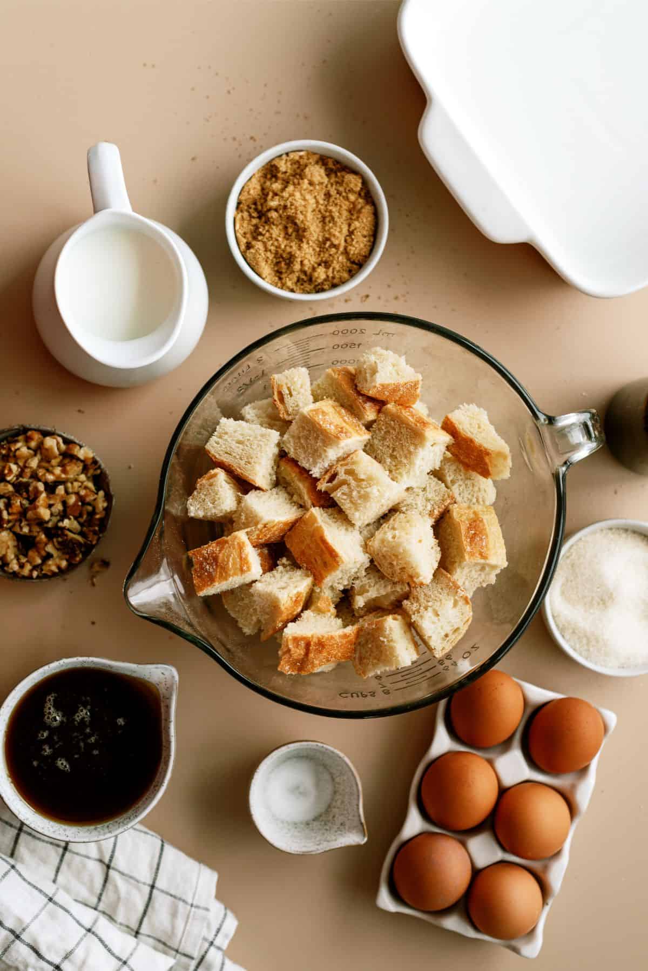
### I'd like the distance from the camera to the small pinch bowl near column 340, row 158.
A. 43.1 inches
B. 26.5 inches
B

### What length does the white ceramic egg tray have?
A. 15.5 inches
B. 9.7 inches
C. 6.0 inches
C

### Could you tell me how long the white ceramic pitcher is in the real world?
A. 2.5 inches
B. 5.3 inches
C. 11.1 inches
B

### width check, the small white bowl of brown sugar near column 307, row 220 vs 5 inches: is it wider
A. Yes
B. No
B

### I'd like to know the width of the white ceramic egg tray.
A. 4.0 inches
B. 6.3 inches
A

